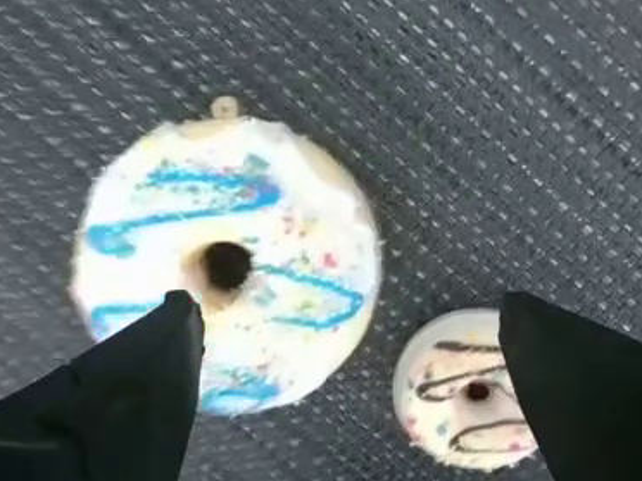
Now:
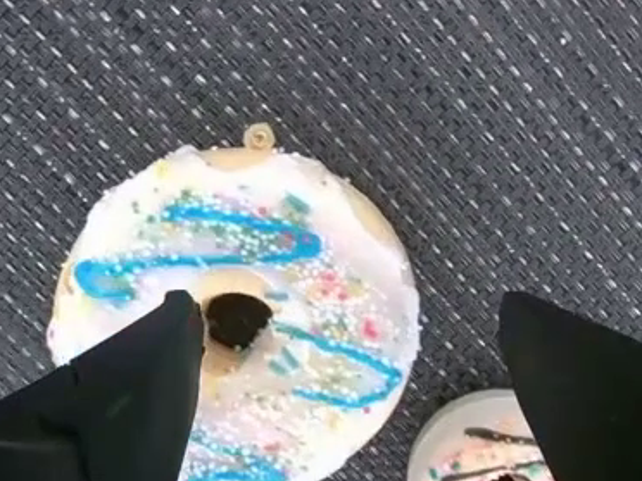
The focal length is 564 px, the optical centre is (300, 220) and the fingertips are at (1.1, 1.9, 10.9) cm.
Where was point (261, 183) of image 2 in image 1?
[226, 147]
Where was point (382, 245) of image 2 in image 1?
[333, 188]
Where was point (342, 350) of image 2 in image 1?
[308, 280]
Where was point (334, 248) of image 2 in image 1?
[291, 194]
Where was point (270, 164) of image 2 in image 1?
[233, 131]
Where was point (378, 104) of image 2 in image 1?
[332, 69]
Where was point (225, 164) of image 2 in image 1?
[196, 134]
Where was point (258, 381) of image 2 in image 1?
[245, 313]
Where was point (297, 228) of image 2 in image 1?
[258, 181]
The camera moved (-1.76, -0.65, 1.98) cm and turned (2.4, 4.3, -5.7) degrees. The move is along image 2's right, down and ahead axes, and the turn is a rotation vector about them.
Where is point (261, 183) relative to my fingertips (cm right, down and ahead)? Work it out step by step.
Match in image 1: (226, 147)
Lens distortion: small
With the camera's turn undone = (226, 147) rotated by (-2.4, -4.3, 5.7) degrees = (190, 161)
Shift in x = 190 - 261 = -71 px
Pixels from centre = 190 - 300 = -110 px
Depth = (focal length × move right - pixels from centre × move ahead) / shift = (564 × (-1.76) - (-110) × 1.98) / (-71) = (-992.64 - (-217.8)) / (-71) = -774.84 / (-71) = 10.9 cm
Right of the camera = (x - centre x) × depth / focal length = (261 - 300) × 10.9 / 564 = -0.8 cm
Down from the camera = (y - centre y) × depth / focal length = (183 - 220) × 10.9 / 564 = -0.7 cm
From the fingertips = (right, down, depth) - fingertips = (-0.8, -0.7, 10.9) - (1.1, 1.9, 10.9) = (-1.9, -2.6, 0.0) cm
Would closing now pinch that exact spot? no
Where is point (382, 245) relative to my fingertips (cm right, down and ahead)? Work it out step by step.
Match in image 1: (333, 188)
Lens distortion: small
With the camera's turn undone = (333, 188) rotated by (-2.4, -4.3, 5.7) degrees = (293, 213)
Shift in x = 293 - 382 = -89 px
Pixels from centre = 293 - 300 = -7 px
Depth = (focal length × move right - pixels from centre × move ahead) / shift = (564 × (-1.76) - (-7) × 1.98) / (-89) = (-992.64 - (-13.86)) / (-89) = -978.78 / (-89) = 11.0 cm
Right of the camera = (x - centre x) × depth / focal length = (382 - 300) × 11.0 / 564 = 1.6 cm
Down from the camera = (y - centre y) × depth / focal length = (245 - 220) × 11.0 / 564 = 0.5 cm
From the fingertips = (right, down, depth) - fingertips = (1.6, 0.5, 11.0) - (1.1, 1.9, 10.9) = (0.5, -1.4, 0.1) cm
Would closing now pinch that exact spot? maybe
